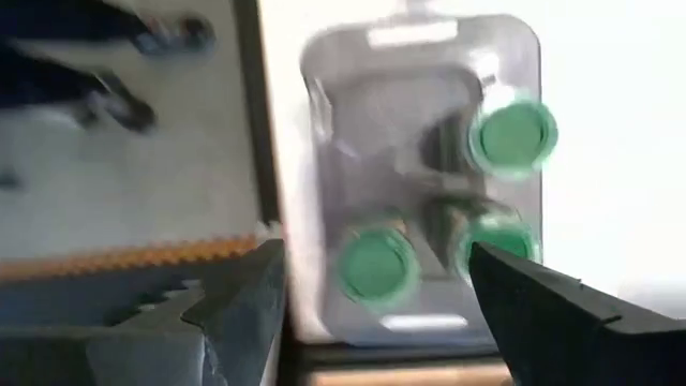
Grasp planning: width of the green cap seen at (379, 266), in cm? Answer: 4.2
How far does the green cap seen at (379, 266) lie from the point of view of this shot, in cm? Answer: 18.6
